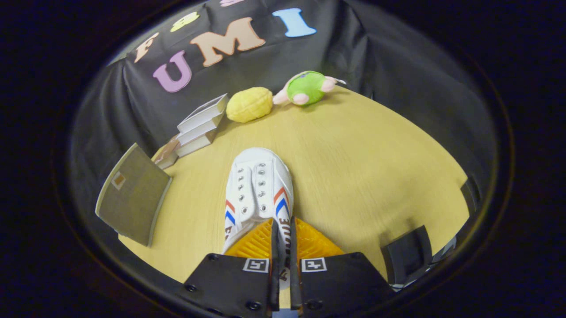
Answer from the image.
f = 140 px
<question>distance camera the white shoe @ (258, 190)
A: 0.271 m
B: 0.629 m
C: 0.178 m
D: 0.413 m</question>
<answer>C: 0.178 m</answer>
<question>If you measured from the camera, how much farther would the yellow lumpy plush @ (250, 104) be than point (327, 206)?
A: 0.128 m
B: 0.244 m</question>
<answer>B: 0.244 m</answer>
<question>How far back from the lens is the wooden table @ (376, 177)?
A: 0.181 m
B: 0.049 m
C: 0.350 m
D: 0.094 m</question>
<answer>A: 0.181 m</answer>
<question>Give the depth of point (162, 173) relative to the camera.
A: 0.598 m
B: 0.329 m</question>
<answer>B: 0.329 m</answer>
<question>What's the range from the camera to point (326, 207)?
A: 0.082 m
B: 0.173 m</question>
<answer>B: 0.173 m</answer>
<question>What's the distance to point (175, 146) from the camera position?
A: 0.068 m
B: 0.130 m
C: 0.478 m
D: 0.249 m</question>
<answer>C: 0.478 m</answer>
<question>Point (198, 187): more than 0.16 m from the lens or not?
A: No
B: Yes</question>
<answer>B: Yes</answer>
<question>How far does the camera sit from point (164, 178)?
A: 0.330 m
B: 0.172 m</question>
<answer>A: 0.330 m</answer>
